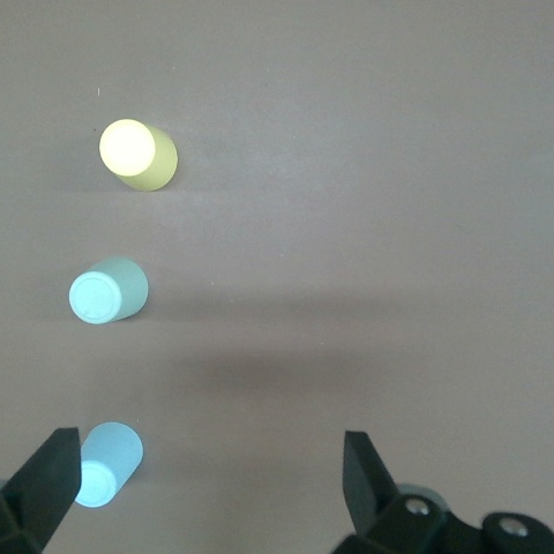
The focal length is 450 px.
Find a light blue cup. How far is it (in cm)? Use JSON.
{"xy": [109, 463], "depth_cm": 50.3}
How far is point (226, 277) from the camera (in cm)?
54.8
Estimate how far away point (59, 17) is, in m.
0.512
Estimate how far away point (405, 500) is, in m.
0.109
